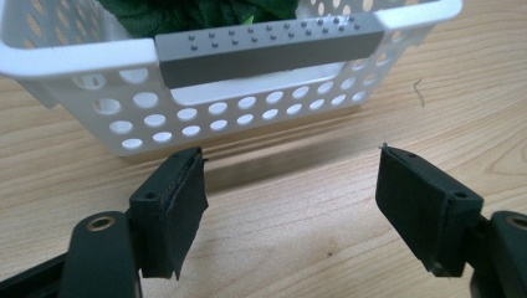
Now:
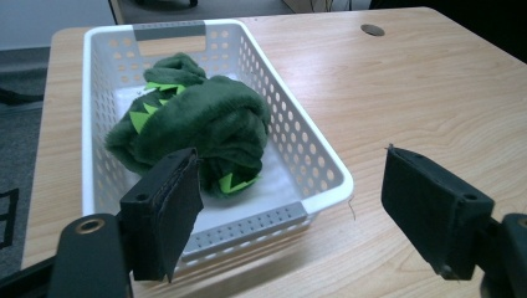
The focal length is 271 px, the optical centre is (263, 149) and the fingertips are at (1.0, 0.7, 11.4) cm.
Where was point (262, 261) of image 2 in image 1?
[293, 145]
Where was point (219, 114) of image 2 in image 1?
out of view
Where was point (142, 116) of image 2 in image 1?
out of view
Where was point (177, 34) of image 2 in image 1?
out of view
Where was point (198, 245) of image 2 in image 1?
[191, 47]
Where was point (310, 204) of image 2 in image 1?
[391, 17]
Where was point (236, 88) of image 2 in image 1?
out of view
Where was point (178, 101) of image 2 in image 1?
out of view
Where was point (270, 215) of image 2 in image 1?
[323, 22]
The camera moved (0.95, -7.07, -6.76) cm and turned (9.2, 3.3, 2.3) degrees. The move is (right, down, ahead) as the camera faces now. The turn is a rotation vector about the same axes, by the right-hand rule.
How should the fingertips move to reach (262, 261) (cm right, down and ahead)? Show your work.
In image 1: (293, 145)
Lens distortion: small
Without the rotation = (293, 145) rotated by (-9.2, -3.3, -2.3) degrees = (278, 188)
Shift in y = 188 - 261 = -73 px
Pixels from centre = 188 - 149 = 39 px
Depth = (focal length * move down - pixels from centre * move ahead) / shift = (271 * (-7.07) - 39 * (-6.76)) / (-73) = (-1915.97 - (-263.64)) / (-73) = -1652.33 / (-73) = 22.6 cm
Right of the camera = (x - centre x) * depth / focal length = (262 - 263) * 22.6 / 271 = -0.1 cm
Down from the camera = (y - centre y) * depth / focal length = (261 - 149) * 22.6 / 271 = 9.3 cm
Offset = (right, down, depth) - fingertips = (-0.1, 9.3, 22.6) - (1.0, 0.7, 11.4) = (-1.1, 8.6, 11.2) cm
Between the fingers? no
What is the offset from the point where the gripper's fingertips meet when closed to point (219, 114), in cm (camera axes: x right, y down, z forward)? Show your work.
In image 1: out of view, so can't triangulate
Depth ≈ 19.7 cm
Right of the camera = (x - centre x) * depth / focal length = (219 - 263) * 19.7 / 271 = -3.2 cm
Down from the camera = (y - centre y) * depth / focal length = (114 - 149) * 19.7 / 271 = -2.5 cm
Offset = (right, down, depth) - fingertips = (-3.2, -2.5, 19.7) - (1.0, 0.7, 11.4) = (-4.2, -3.2, 8.3) cm
Between the fingers? no
